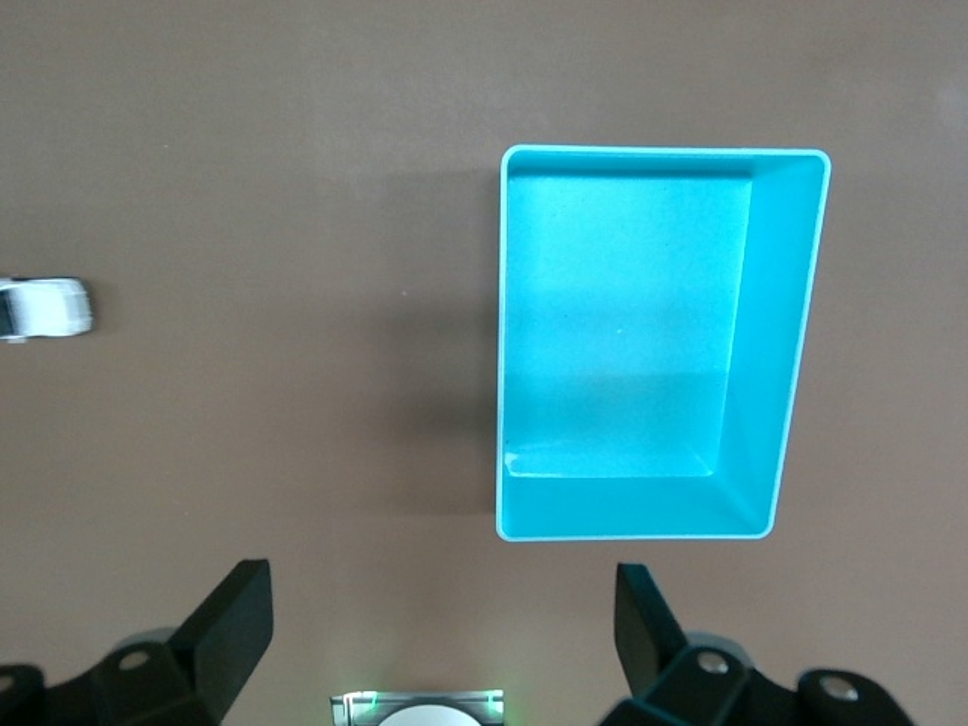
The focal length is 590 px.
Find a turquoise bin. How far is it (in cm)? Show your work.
Pixel: (657, 265)
Endpoints: (500, 342), (802, 346)
Size in the image = sqrt((802 - 500)^2 + (346 - 342)^2) = 302 px
Actual size ≈ 25.6 cm
Depth = focal length * actual size / size in the image = 590 * 25.6 / 302 = 50.0 cm
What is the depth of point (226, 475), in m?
0.585
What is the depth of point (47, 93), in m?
0.487
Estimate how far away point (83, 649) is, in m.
0.637
